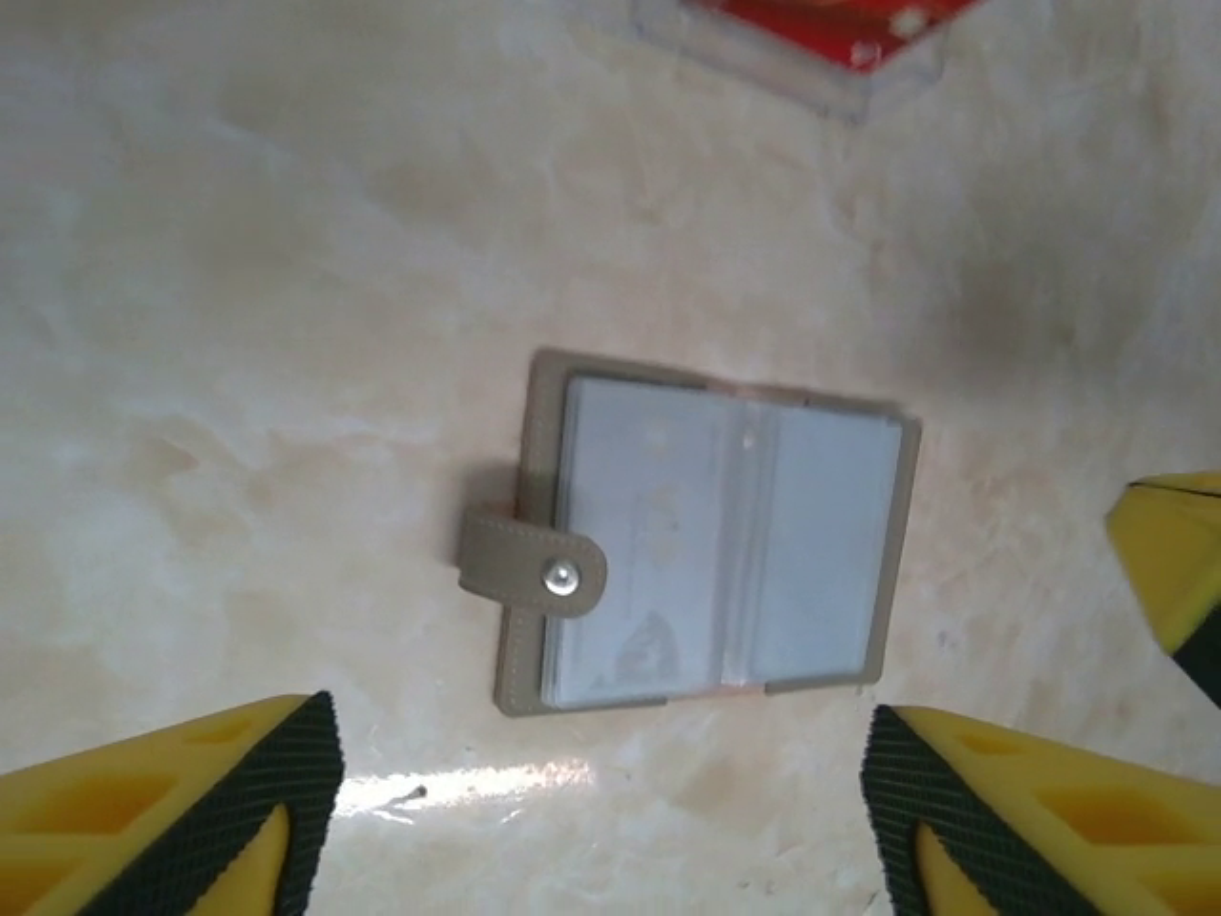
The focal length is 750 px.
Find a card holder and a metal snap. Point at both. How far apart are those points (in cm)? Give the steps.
Card holder: pixel (716, 535), depth ≈ 24.0 cm
Metal snap: pixel (559, 575), depth ≈ 19.4 cm
Gap in the image plane ≈ 4.8 cm
Depth gap = 24.0 - 19.4 = 4.6 cm
Distance = √(gap in the image plane² + depth gap²) = √(4.8² + 4.6²) = 6.6 cm
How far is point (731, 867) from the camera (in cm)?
26.7
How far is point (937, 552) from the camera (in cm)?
30.9
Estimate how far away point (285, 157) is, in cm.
17.5
